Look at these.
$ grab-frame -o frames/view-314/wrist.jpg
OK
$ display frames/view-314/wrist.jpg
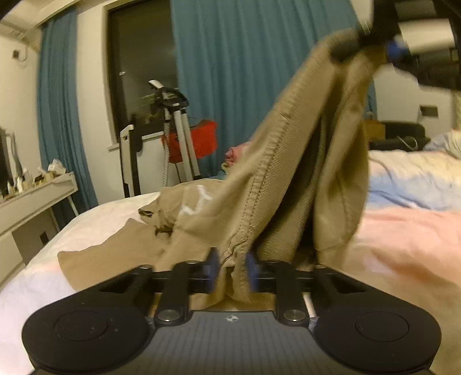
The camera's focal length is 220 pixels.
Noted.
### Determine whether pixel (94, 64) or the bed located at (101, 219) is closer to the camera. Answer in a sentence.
The nearer one is the bed located at (101, 219).

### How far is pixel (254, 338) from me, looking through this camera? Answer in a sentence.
Pixel (254, 338) sits about 2.0 in away.

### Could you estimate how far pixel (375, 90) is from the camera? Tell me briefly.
Depth: 61.4 in.

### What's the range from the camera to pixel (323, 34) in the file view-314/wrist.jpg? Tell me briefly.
Approximately 51.0 in.

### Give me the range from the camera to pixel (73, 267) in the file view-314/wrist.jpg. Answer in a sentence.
The depth is 9.7 in.

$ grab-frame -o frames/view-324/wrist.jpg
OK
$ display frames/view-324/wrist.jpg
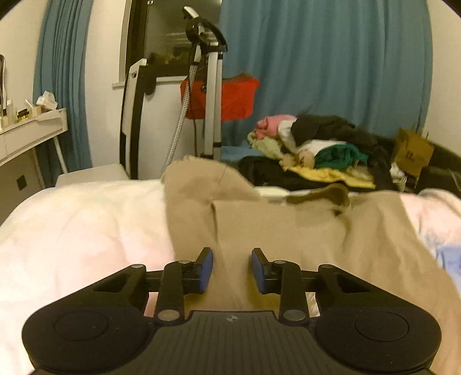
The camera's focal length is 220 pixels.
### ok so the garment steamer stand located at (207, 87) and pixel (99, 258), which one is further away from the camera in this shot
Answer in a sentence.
The farther one is the garment steamer stand located at (207, 87).

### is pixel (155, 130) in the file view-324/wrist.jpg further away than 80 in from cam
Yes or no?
no

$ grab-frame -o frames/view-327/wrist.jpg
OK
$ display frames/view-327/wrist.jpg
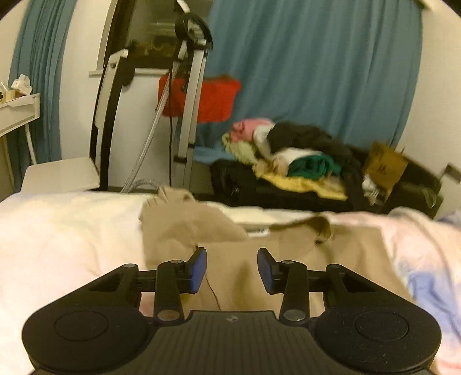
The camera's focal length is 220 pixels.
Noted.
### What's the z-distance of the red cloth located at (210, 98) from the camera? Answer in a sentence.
The red cloth located at (210, 98) sits about 31.5 in away.

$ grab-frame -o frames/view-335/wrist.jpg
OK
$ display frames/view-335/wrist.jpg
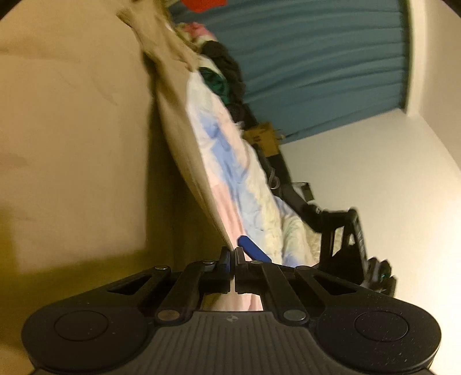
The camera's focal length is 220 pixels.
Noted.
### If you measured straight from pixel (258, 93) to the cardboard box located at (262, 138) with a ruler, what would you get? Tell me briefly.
Roughly 16.1 in.

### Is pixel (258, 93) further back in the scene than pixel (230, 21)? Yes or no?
yes

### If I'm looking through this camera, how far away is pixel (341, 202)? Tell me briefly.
About 66.9 in from the camera.

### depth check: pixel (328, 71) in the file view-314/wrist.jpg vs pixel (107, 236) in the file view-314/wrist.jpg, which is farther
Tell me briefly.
Pixel (107, 236) in the file view-314/wrist.jpg.

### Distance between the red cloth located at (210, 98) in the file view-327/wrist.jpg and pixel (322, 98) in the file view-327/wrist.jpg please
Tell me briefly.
approx 31.4 in

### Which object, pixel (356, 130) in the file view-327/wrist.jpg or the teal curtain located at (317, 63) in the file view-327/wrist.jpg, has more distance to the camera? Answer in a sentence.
Pixel (356, 130) in the file view-327/wrist.jpg, it's more distant.

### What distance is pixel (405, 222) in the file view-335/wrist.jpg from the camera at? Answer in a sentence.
That's 54.0 in.

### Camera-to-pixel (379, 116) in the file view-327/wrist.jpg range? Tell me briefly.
Looks like 48.0 in.

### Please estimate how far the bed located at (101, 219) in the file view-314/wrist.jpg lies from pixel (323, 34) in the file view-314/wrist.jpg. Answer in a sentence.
I'd say 78.4 in.

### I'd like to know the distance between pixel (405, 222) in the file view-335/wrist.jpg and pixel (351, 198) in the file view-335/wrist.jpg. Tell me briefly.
Best guess: 21.5 in.

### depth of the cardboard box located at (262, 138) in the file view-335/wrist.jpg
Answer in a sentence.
I'd say 73.4 in.

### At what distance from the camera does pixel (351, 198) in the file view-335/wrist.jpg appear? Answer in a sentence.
That's 65.6 in.

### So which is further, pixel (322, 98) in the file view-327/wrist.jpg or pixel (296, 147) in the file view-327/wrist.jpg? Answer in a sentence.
Pixel (322, 98) in the file view-327/wrist.jpg, it's more distant.

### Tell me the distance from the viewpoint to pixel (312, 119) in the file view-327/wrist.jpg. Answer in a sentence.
I'd say 49.2 in.

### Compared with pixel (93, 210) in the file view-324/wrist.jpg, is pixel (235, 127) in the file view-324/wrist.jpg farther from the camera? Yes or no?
yes

